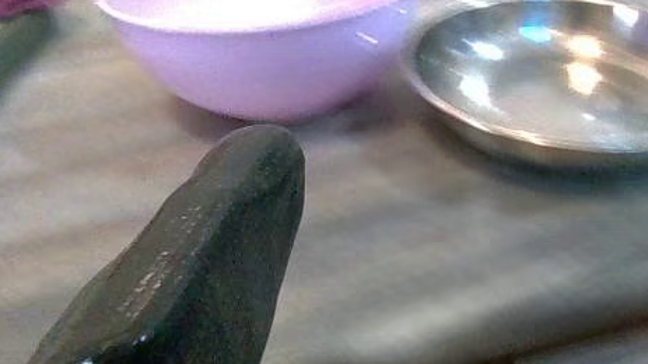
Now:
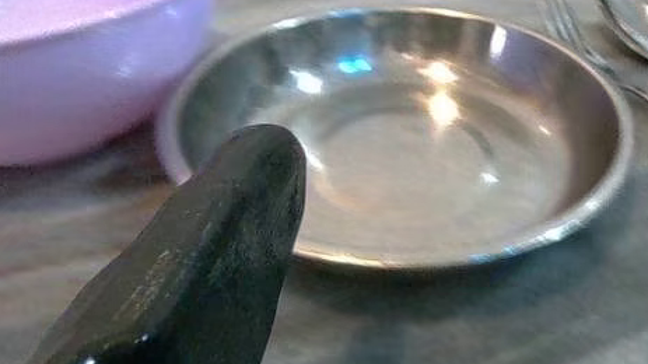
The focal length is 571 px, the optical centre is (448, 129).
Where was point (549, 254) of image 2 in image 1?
out of view
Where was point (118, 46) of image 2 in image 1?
[390, 26]
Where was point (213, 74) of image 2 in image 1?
[426, 50]
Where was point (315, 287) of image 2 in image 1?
[540, 190]
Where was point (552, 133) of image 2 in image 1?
out of view
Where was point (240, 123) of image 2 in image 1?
[447, 86]
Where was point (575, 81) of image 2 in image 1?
out of view
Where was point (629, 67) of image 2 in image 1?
out of view
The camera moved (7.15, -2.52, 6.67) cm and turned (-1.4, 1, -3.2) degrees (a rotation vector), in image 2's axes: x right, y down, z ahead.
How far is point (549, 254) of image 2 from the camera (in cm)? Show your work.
Match in image 1: out of view, so can't triangulate
Depth by eye ~ 18.4 cm
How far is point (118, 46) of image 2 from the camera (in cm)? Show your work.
Match in image 1: (390, 26)
Lens distortion: small
Without the rotation = (390, 26) rotated by (1.4, -1, 3.2) degrees = (386, 8)
Shift in x = 386 - 118 = 268 px
Pixels from centre = 386 - 448 = -62 px
Depth = (focal length * move right - pixels from centre * move ahead) / shift = (571 * 7.15 - (-62) * 6.67) / 268 = (4082.65 - (-413.54)) / 268 = 4496.19 / 268 = 16.8 cm
